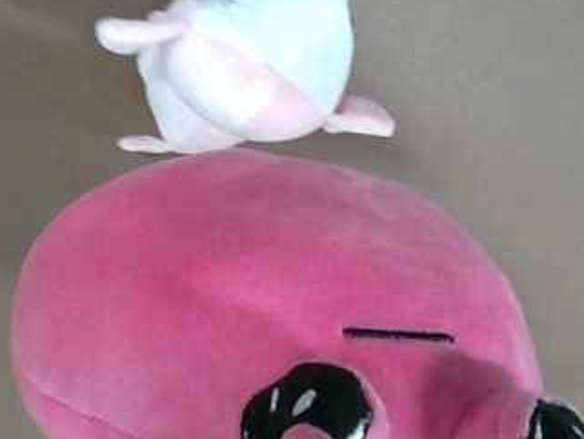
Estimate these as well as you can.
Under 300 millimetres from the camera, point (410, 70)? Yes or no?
No.
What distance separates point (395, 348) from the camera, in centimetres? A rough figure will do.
19 centimetres.
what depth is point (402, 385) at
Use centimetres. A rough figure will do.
19 centimetres.
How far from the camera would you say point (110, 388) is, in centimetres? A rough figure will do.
20 centimetres.
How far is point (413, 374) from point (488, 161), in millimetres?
446 millimetres.
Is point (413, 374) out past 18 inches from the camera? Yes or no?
No.
